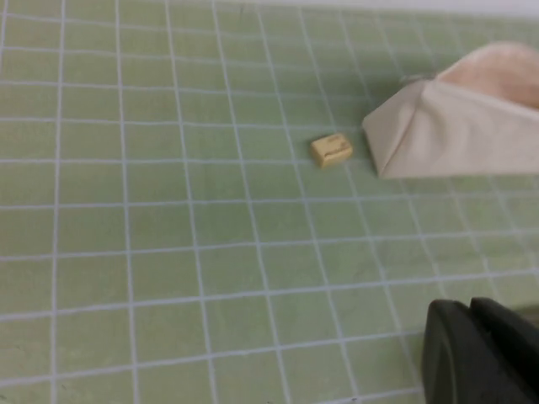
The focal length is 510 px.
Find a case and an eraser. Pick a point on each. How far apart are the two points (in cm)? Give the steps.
Case: at (446, 126), depth: about 40.3 cm
Eraser: at (330, 151), depth: about 46.3 cm
Gap across the image: about 8.4 cm
Depth gap = 46.3 - 40.3 = 6.0 cm
Straight-line distance = sqrt(gap across the image^2 + depth gap^2) = sqrt(8.4^2 + 6.0^2) = 10.3 cm
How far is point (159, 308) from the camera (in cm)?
36.2
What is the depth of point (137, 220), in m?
0.40
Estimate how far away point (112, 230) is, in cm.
38.6
